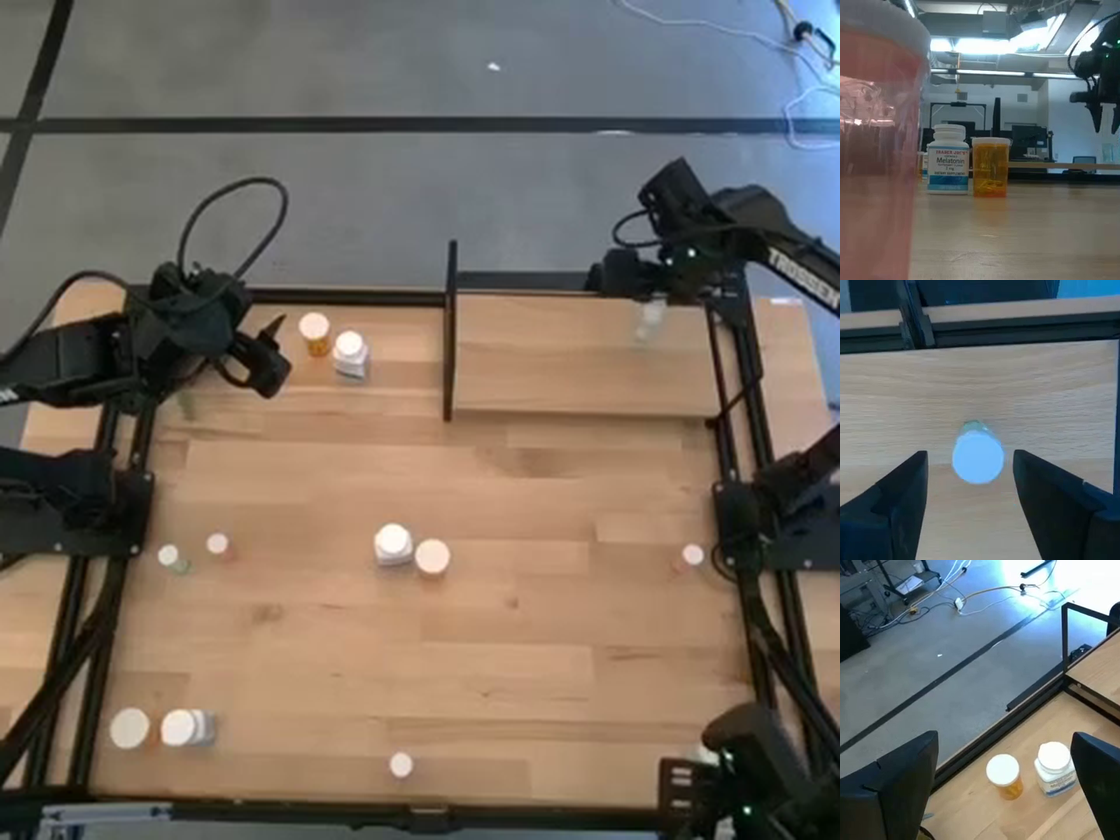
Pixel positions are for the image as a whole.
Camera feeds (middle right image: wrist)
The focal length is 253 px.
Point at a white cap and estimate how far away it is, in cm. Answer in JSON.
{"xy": [978, 458], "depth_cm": 12.7}
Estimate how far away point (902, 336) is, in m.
0.200
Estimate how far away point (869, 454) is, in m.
0.193
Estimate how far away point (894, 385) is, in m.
0.184
